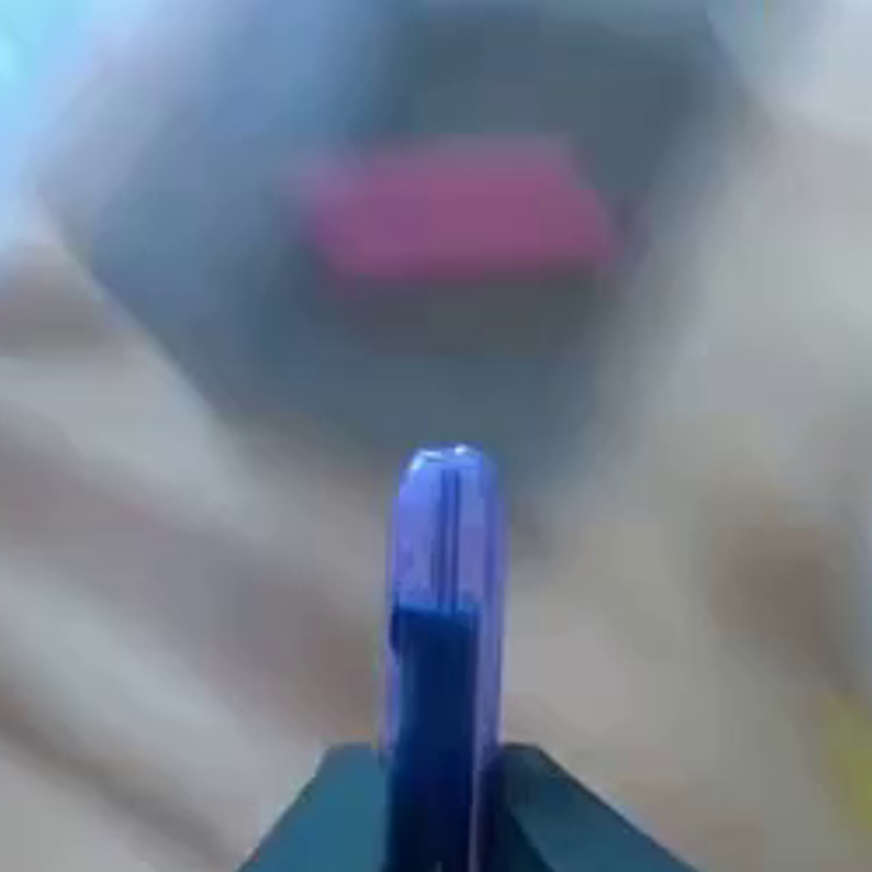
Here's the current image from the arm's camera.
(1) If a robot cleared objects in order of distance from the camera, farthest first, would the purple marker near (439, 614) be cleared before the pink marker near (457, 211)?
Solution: No
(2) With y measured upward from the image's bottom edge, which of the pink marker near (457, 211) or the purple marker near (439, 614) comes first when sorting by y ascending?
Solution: The purple marker
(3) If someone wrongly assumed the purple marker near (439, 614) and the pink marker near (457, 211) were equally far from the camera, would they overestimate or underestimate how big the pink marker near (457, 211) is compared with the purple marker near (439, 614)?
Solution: Underestimate
